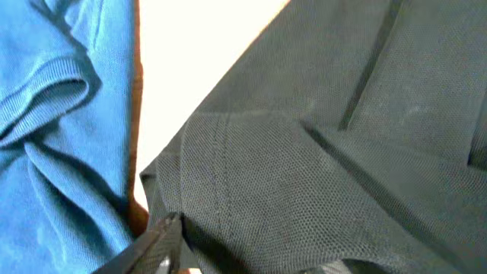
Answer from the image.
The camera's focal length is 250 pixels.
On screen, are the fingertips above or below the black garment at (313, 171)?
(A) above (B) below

(B) below

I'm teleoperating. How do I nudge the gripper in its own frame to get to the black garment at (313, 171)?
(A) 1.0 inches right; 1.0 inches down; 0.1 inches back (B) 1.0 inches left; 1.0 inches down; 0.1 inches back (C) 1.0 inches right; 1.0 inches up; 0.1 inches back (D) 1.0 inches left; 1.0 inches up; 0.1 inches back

(C) 1.0 inches right; 1.0 inches up; 0.1 inches back

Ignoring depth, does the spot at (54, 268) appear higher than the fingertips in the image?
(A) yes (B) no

(B) no

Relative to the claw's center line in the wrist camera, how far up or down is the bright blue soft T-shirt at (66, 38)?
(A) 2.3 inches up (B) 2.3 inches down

(A) 2.3 inches up

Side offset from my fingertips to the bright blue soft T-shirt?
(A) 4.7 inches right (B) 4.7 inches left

(B) 4.7 inches left

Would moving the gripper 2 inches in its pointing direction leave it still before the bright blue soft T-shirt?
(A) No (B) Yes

(B) Yes

